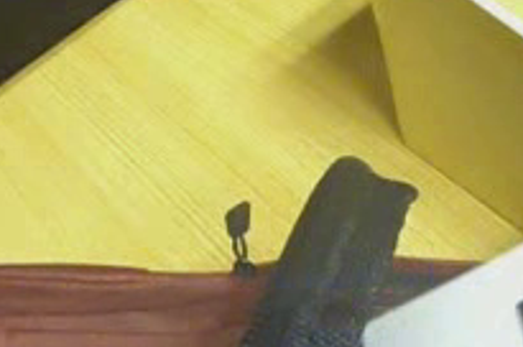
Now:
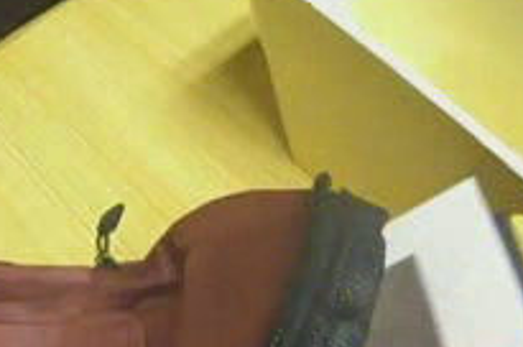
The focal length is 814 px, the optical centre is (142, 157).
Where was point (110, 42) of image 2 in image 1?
[199, 25]
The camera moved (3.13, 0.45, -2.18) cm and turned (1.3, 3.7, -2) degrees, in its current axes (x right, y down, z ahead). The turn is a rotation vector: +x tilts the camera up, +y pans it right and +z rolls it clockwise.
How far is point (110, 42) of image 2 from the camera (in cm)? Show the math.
In image 1: (199, 25)
Lens distortion: too large to triangulate
Depth by eye ≈ 58.9 cm
